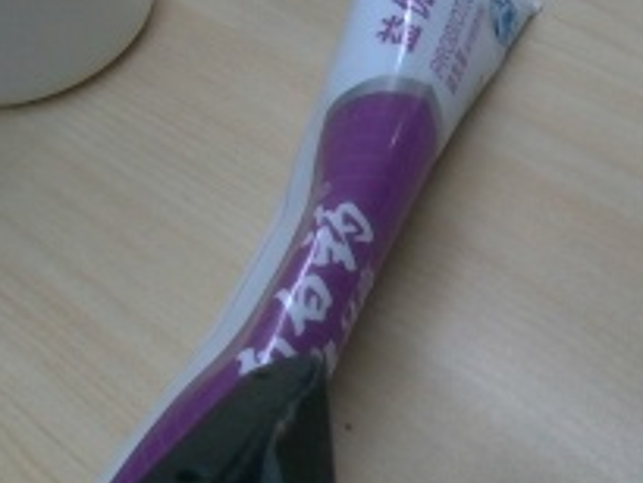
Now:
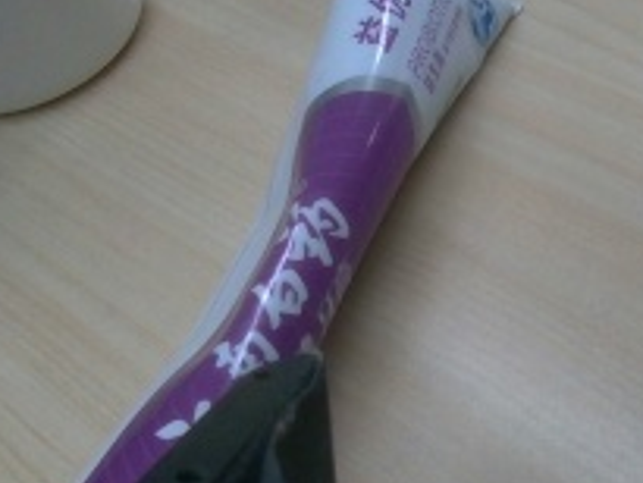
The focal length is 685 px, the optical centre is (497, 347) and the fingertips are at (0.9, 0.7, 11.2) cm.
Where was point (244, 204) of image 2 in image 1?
[259, 202]
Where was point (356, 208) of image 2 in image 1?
[378, 211]
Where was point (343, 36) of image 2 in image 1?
[366, 35]
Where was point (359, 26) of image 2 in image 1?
[381, 25]
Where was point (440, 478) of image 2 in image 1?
out of view
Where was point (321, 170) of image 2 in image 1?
[344, 173]
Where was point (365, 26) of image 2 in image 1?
[388, 25]
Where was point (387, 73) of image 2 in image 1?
[409, 73]
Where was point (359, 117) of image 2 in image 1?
[381, 118]
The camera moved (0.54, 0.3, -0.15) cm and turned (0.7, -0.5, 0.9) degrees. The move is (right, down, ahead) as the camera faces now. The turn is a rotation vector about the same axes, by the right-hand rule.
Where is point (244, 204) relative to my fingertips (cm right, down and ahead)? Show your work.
Match in image 1: (259, 202)
Lens distortion: small
With the camera's turn undone = (259, 202) rotated by (-0.7, 0.5, -0.9) degrees = (264, 215)
Disparity in x = 264 − 244 = 20 px
Pixels from centre = 264 − 497 = -233 px
Depth = (focal length × move right − pixels from centre × move ahead) / disparity = (685 × 0.54 − (-233) × (-0.15)) / 20 = (369.9 − 34.95) / 20 = 334.95 / 20 = 16.7 cm
Right of the camera = (x − centre x) × depth / focal length = (244 − 497) × 16.7 / 685 = -6.2 cm
Down from the camera = (y − centre y) × depth / focal length = (204 − 347) × 16.7 / 685 = -3.5 cm
Offset = (right, down, depth) − fingertips = (-6.2, -3.5, 16.7) − (0.9, 0.7, 11.2) = (-7.1, -4.2, 5.5) cm
Is that point where the fingertips would close? no
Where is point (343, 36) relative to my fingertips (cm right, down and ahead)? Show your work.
Match in image 1: (366, 35)
Lens distortion: small
With the camera's turn undone = (366, 35) rotated by (-0.7, 0.5, -0.9) degrees = (368, 48)
Disparity in x = 368 − 343 = 25 px
Pixels from centre = 368 − 497 = -129 px
Depth = (focal length × move right − pixels from centre × move ahead) / disparity = (685 × 0.54 − (-129) × (-0.15)) / 25 = (369.9 − 19.35) / 25 = 350.55 / 25 = 14.0 cm
Right of the camera = (x − centre x) × depth / focal length = (343 − 497) × 14.0 / 685 = -3.1 cm
Down from the camera = (y − centre y) × depth / focal length = (36 − 347) × 14.0 / 685 = -6.4 cm
Offset = (right, down, depth) − fingertips = (-3.1, -6.4, 14.0) − (0.9, 0.7, 11.2) = (-4.0, -7.1, 2.8) cm
Is that point where the fingertips would close? no
